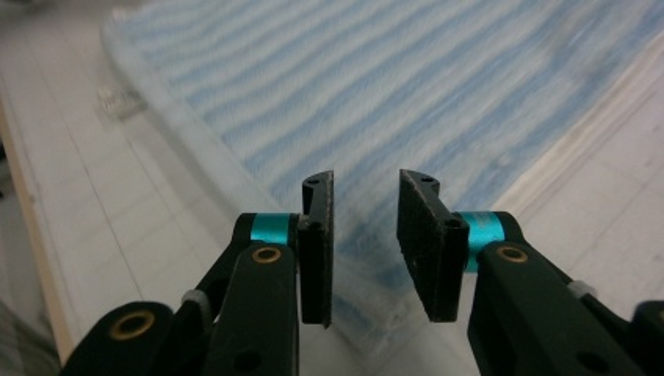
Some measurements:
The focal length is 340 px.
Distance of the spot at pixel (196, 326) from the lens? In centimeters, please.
Roughly 6.1 centimeters
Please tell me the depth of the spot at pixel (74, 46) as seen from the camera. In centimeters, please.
Roughly 23.7 centimeters
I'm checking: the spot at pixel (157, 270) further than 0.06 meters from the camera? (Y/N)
Y
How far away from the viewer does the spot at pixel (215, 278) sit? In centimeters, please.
Roughly 6.9 centimeters
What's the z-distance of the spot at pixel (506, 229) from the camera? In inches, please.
Roughly 3.0 inches
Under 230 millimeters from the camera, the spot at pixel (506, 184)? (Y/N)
Y
